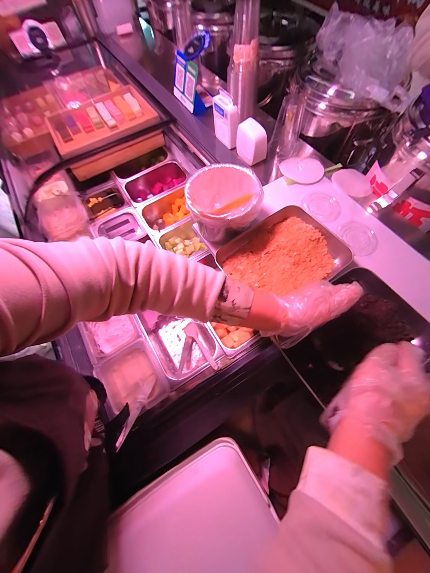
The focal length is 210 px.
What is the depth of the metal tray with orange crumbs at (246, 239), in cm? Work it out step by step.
Edges: (220, 246), (353, 258)
Real size ≈ 30.3 cm
Size in the image = √((353 − 220)² + (258 − 246)²) = 134 px
Distance from the camera = focal length × real size ÷ size in the image = 210 × 30.3 ÷ 134 = 47.5 cm
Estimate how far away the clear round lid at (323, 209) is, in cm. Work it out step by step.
Edges: (300, 205), (340, 205)
Real size ≈ 10.3 cm
Size in the image = 340 − 300 = 40 px
Distance from the camera = focal length × real size ÷ size in the image = 210 × 10.3 ÷ 40 = 54.1 cm
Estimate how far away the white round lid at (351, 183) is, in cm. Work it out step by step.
Edges: (335, 172), (370, 195)
Real size ≈ 11.8 cm
Size in the image = √((370 − 335)² + (195 − 172)²) = 42 px
Distance from the camera = focal length × real size ÷ size in the image = 210 × 11.8 ÷ 42 = 59.0 cm
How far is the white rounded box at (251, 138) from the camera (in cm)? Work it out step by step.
Edges: (251, 117), (251, 166)
Real size ≈ 14.4 cm
Size in the image = 166 − 117 = 49 px
Distance from the camera = focal length × real size ÷ size in the image = 210 × 14.4 ÷ 49 = 61.7 cm
